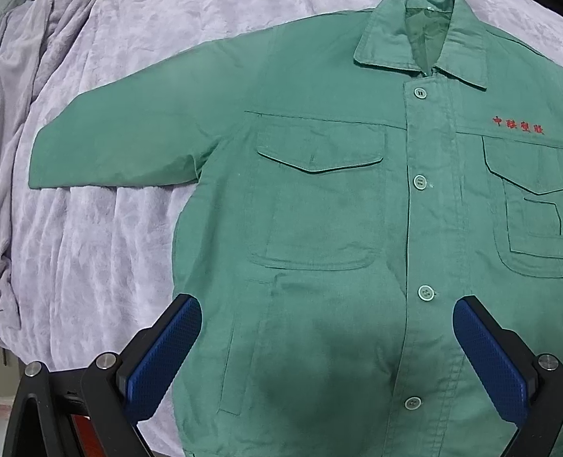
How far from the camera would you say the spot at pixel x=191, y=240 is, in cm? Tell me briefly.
Close to 28.7 cm.
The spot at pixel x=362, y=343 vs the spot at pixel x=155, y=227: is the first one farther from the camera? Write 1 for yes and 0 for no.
0
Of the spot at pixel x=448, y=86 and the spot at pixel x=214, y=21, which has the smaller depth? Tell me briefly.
The spot at pixel x=448, y=86 is closest.
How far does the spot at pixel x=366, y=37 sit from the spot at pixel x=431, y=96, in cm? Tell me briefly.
Roughly 11.3 cm in a straight line.
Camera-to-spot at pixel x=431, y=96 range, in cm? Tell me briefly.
29.0 cm, roughly.
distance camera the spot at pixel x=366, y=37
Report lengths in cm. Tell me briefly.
I'd say 31.1 cm.
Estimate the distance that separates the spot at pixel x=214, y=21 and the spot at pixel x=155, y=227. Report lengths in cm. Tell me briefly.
About 32.0 cm apart.
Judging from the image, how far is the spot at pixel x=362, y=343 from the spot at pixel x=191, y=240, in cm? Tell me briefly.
Estimated: 18.5 cm.
